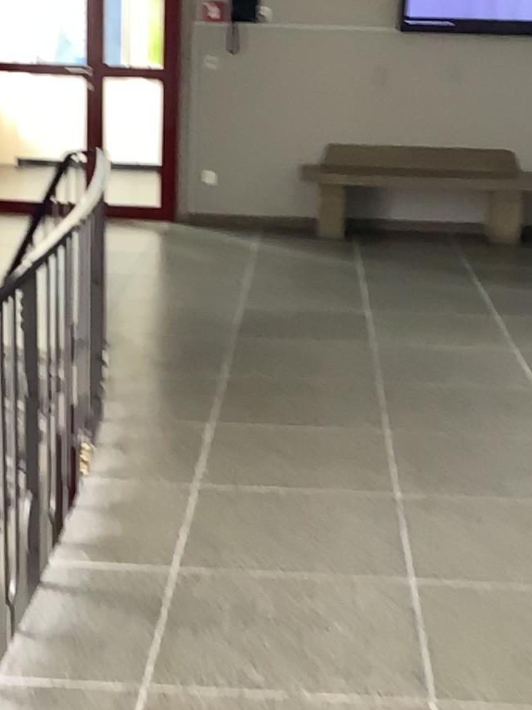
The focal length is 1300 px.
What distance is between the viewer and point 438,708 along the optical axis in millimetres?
3050

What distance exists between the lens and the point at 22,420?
340cm

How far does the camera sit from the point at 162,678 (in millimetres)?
3150

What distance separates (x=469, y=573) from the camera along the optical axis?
379 centimetres

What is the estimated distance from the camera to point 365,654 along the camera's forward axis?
3.30 m

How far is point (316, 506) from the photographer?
4248 mm

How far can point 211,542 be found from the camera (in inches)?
155
